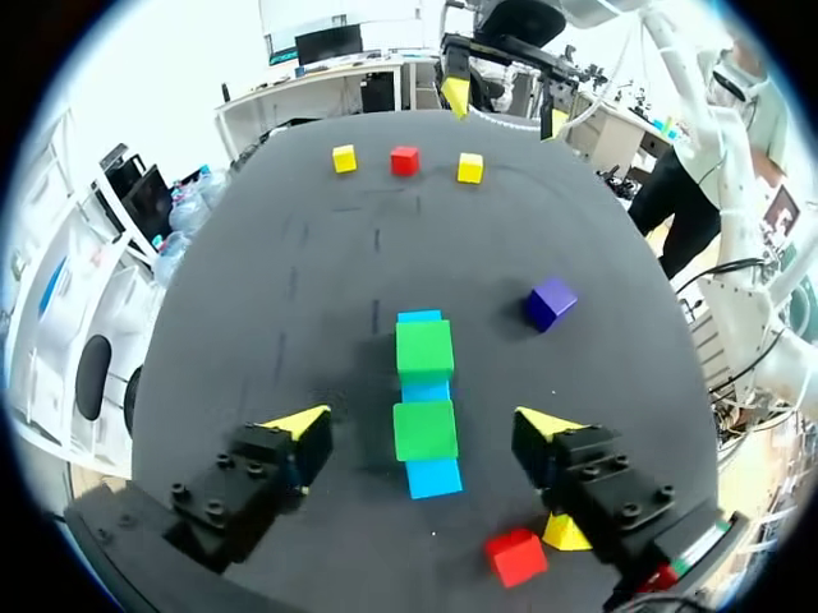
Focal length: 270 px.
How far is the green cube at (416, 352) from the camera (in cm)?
14.7
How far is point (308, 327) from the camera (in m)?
0.217
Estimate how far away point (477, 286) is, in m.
0.239
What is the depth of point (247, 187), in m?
0.350
